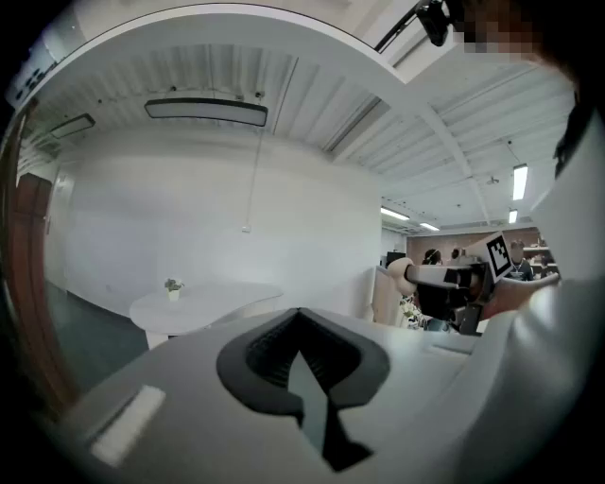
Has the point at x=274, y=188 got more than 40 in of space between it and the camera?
Yep

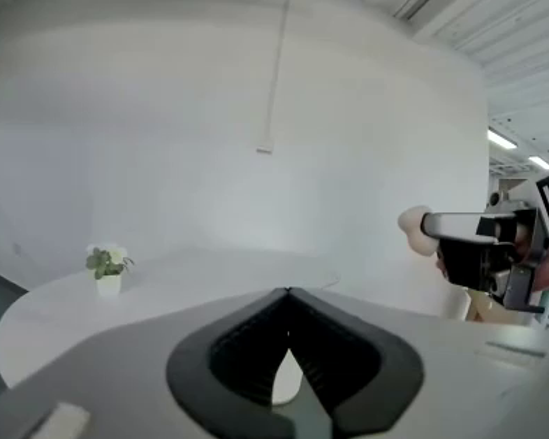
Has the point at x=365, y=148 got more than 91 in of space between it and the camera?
Nope

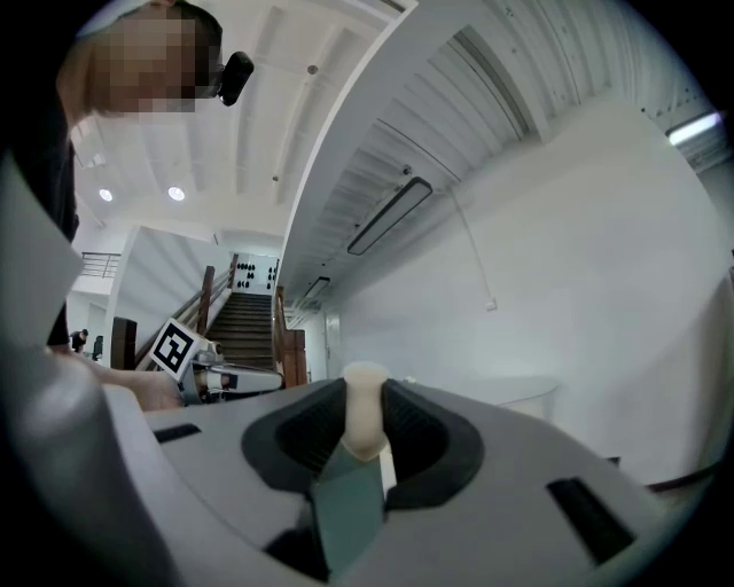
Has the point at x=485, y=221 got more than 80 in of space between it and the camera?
Nope

